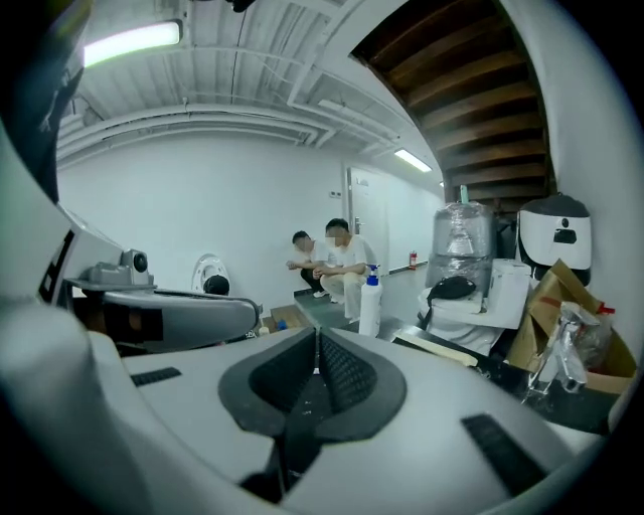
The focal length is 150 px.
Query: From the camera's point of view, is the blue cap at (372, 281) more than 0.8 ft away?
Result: Yes.
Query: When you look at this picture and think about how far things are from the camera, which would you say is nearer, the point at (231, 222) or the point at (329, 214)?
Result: The point at (231, 222).
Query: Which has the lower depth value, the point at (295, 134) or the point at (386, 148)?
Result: The point at (295, 134).
